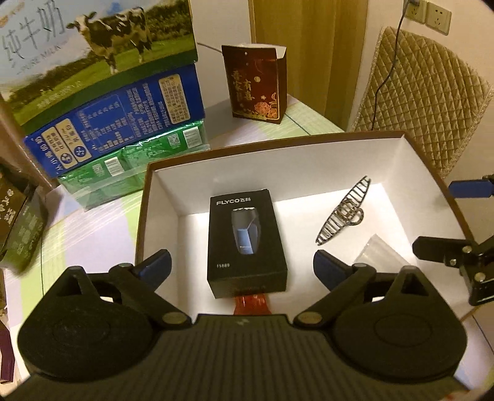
Prompt: Guess how far the brown box located at column 256, row 68 is from the lens.
Response: roughly 35.4 cm

Prompt: Guess how far the shaver box located at column 246, row 256 is from the lens.
Response: roughly 22.8 cm

Prompt: Please work out how wide the shaver box located at column 246, row 256 is.
Response: roughly 7.8 cm

Prompt: What's the straight distance from the shaver box located at column 246, row 256 over to the brown box located at column 256, row 68?
Response: roughly 31.0 cm

